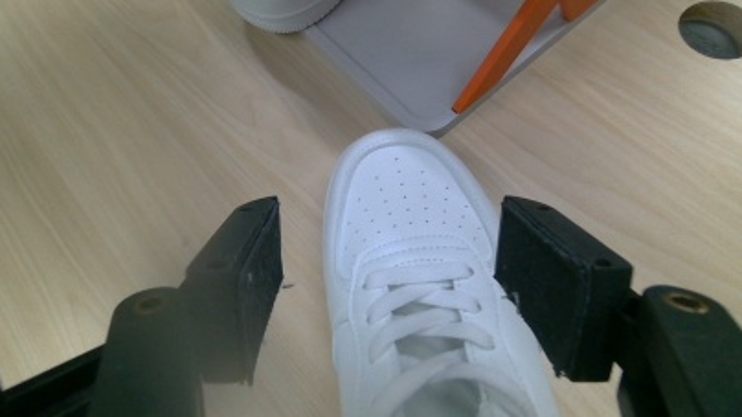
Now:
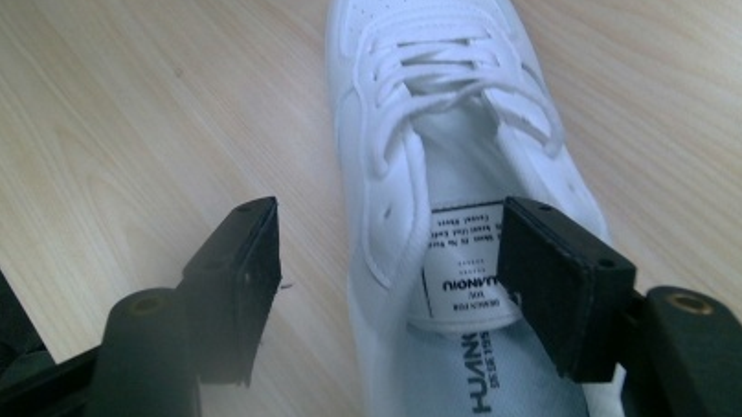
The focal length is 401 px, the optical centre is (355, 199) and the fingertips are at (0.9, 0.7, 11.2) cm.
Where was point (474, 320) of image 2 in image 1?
out of view
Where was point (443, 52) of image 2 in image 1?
[430, 295]
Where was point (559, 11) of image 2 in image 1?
[539, 185]
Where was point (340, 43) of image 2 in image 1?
[336, 262]
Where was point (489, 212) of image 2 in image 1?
out of view
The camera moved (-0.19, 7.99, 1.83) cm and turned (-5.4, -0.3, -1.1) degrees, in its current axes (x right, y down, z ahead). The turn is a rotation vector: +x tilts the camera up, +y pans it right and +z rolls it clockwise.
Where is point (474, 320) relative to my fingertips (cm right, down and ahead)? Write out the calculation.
Same point in image 1: out of view, so can't triangulate
Depth ≈ 14.1 cm
Right of the camera = (x - centre x) × depth / focal length = (474 - 355) × 14.1 / 401 = 4.2 cm
Down from the camera = (y - centre y) × depth / focal length = (320 - 199) × 14.1 / 401 = 4.3 cm
From the fingertips = (right, down, depth) - fingertips = (4.2, 4.3, 14.1) - (0.9, 0.7, 11.2) = (3.3, 3.6, 2.9) cm
Between the fingers? no
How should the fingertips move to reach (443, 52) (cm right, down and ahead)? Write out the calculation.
Same point in image 1: (430, 295)
Lens distortion: small
With the camera's turn undone = (430, 295) rotated by (5.4, 0.3, 1.1) degrees = (429, 257)
Parallax in y = 257 - 52 = 205 px
Pixels from centre = 257 - 199 = 58 px
Depth = (focal length × move down - pixels from centre × move ahead) / parallax = (401 × 7.99 - 58 × 1.83) / 205 = (3203.99 - 106.14) / 205 = 3097.85 / 205 = 15.1 cm
Right of the camera = (x - centre x) × depth / focal length = (443 - 355) × 15.1 / 401 = 3.3 cm
Down from the camera = (y - centre y) × depth / focal length = (52 - 199) × 15.1 / 401 = -5.5 cm
From the fingertips = (right, down, depth) - fingertips = (3.3, -5.5, 15.1) - (0.9, 0.7, 11.2) = (2.4, -6.2, 3.9) cm
Between the fingers? no
